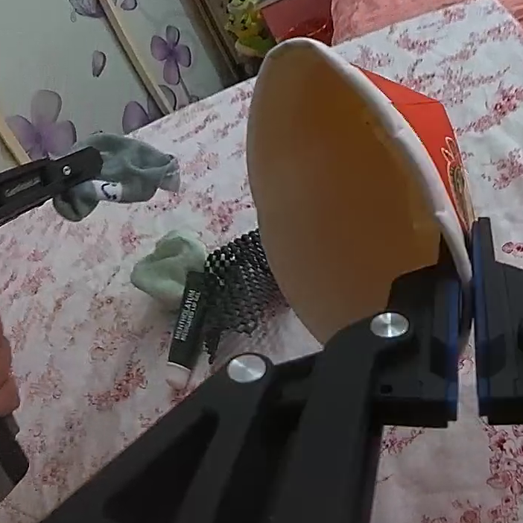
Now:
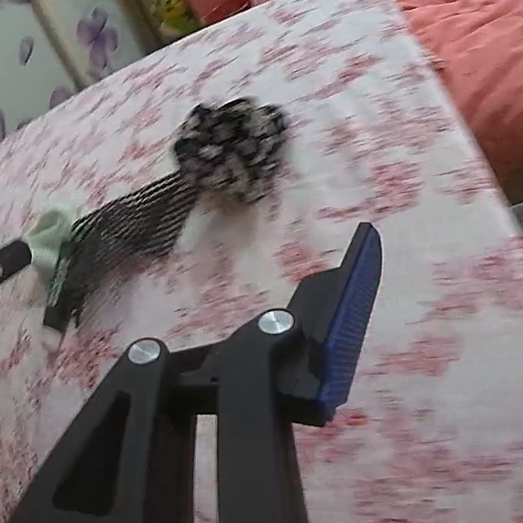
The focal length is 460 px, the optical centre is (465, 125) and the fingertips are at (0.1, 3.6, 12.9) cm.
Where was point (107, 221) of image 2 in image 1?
[245, 254]
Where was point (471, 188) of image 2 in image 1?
out of view
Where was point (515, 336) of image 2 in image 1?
out of view
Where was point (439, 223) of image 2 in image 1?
out of view
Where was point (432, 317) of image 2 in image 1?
out of view
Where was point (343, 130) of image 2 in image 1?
[511, 163]
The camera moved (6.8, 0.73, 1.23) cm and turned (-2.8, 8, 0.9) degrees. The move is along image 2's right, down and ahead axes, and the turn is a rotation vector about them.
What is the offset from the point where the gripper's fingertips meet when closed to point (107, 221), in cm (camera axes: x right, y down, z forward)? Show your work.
Match in image 1: (245, 254)
Lens distortion: too large to triangulate
Depth: about 23.7 cm
Right of the camera: about -24.4 cm
Down from the camera: about 6.5 cm
Offset = (right, down, depth) - fingertips = (-24.4, 6.5, 23.7) - (0.1, 3.6, 12.9) = (-24.5, 2.9, 10.8) cm
Is that point where the fingertips would close? no
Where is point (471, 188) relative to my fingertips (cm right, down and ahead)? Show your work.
Match in image 1: out of view, so can't triangulate
Depth: about 24.0 cm
Right of the camera = (x - centre x) * depth / focal length = (471 - 465) * 24.0 / 460 = 0.3 cm
Down from the camera = (y - centre y) * depth / focal length = (188 - 125) * 24.0 / 460 = 3.3 cm
Offset = (right, down, depth) - fingertips = (0.3, 3.3, 24.0) - (0.1, 3.6, 12.9) = (0.2, -0.3, 11.1) cm
Is that point where the fingertips would close? no
